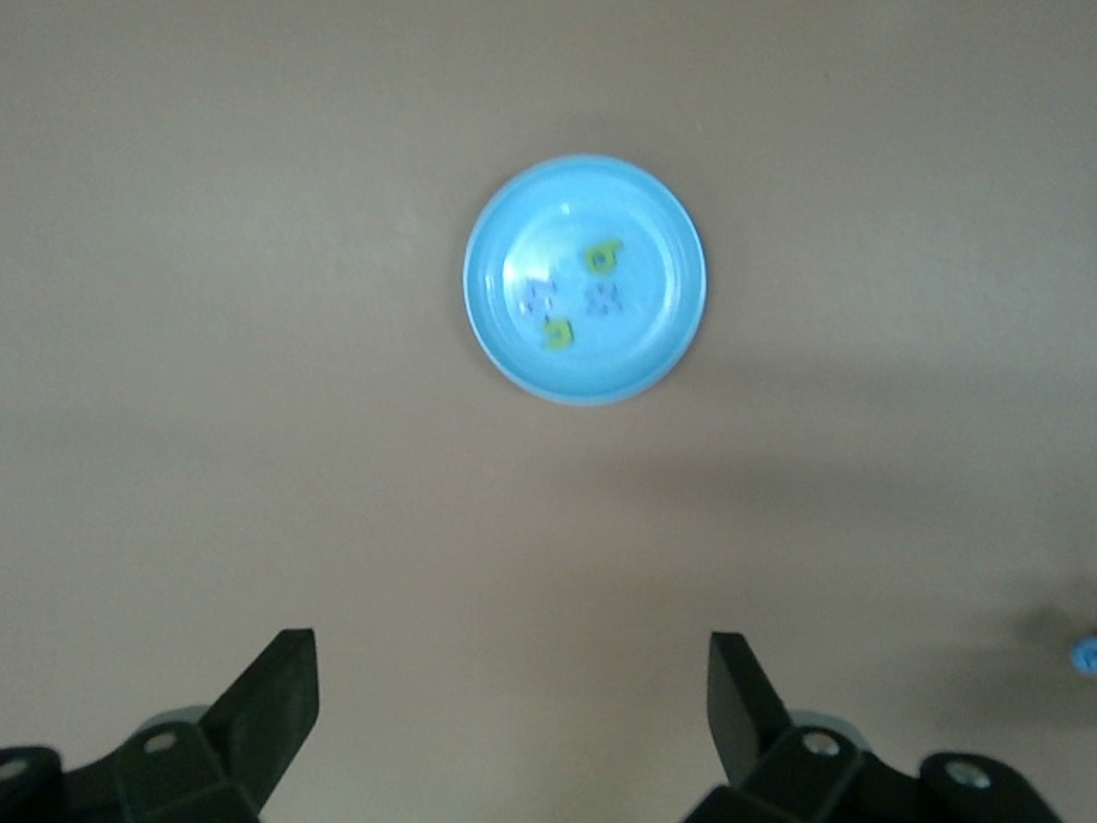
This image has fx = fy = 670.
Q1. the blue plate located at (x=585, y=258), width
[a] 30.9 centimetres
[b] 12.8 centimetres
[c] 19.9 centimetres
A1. c

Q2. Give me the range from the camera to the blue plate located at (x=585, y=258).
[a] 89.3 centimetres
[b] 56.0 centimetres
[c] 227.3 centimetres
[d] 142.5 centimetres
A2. b

